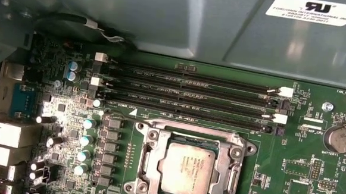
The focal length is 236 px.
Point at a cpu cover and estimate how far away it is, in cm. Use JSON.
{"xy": [196, 133], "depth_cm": 19.8}
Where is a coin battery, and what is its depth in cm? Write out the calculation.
Position in the image: (339, 139)
Opposite edges: (339, 124), (339, 153)
Size in pixels = 153 - 124 = 29 px
Real size ≈ 2.3 cm
Depth = focal length · real size / size in pixels = 236 · 2.3 / 29 = 18.7 cm
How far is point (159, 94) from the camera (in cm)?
20.1
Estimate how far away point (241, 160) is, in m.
0.19
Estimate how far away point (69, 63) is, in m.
0.21
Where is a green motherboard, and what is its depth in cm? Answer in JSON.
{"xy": [285, 174], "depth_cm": 19.3}
